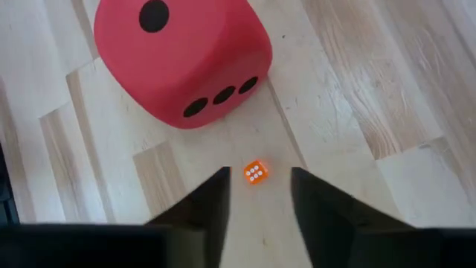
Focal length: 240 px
Input: With scissors working up from the picture's bottom, which of the small orange die seen at <255, 170> or the red die seen at <184, 48> do they reach first?
Output: The small orange die
Input: Comparing closeness to the camera, which of these claims is a mistake: the small orange die seen at <255, 170> is nearer or the red die seen at <184, 48> is nearer?
Output: The small orange die is nearer
Input: If the two objects were slid sideways until they lined up along the camera's line of sight, which would be blocked from view, the red die seen at <184, 48> or the small orange die seen at <255, 170>?
Output: The small orange die
